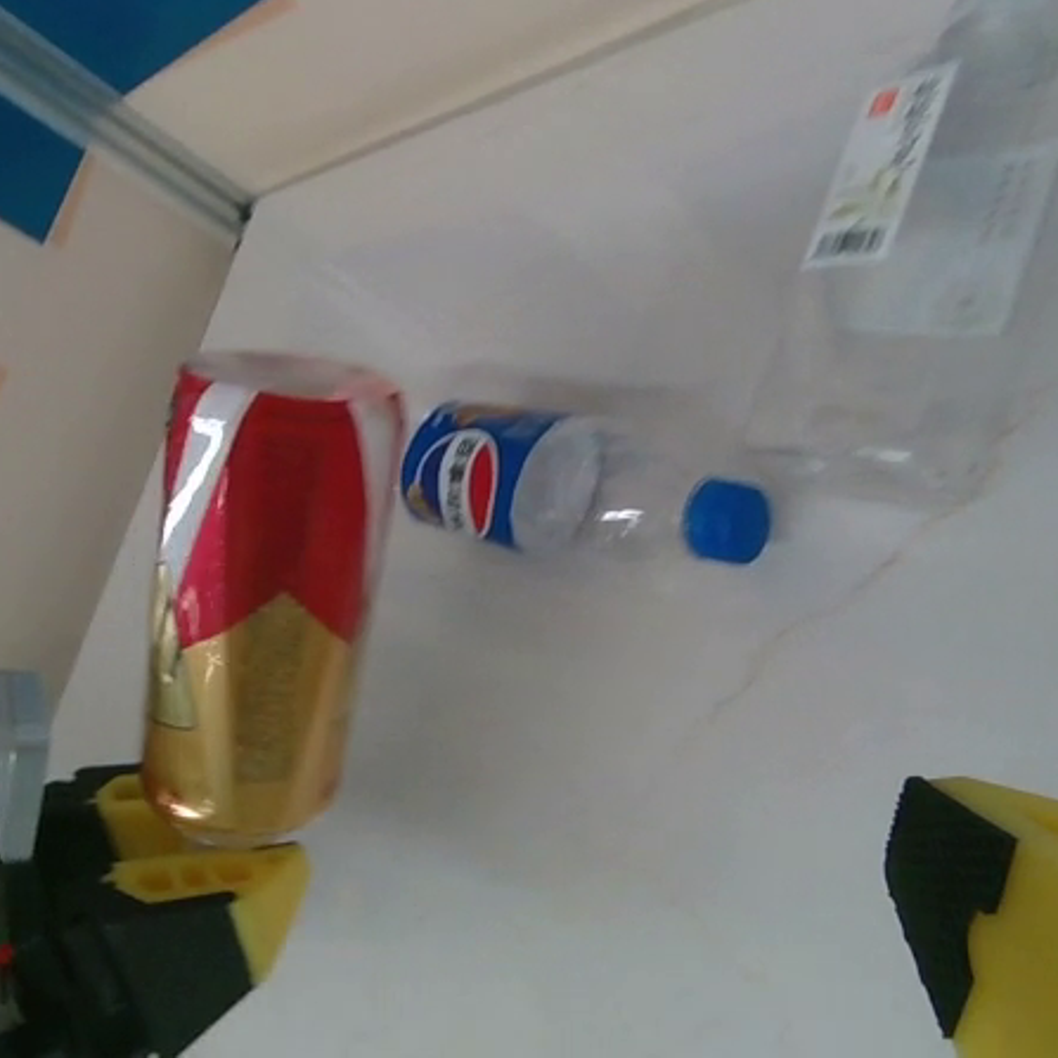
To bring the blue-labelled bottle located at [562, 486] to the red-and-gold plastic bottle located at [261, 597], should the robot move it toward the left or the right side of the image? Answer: Left.
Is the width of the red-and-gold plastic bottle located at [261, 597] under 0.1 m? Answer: Yes.
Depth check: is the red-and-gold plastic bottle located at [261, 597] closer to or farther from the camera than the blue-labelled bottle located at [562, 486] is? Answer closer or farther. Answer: Closer.
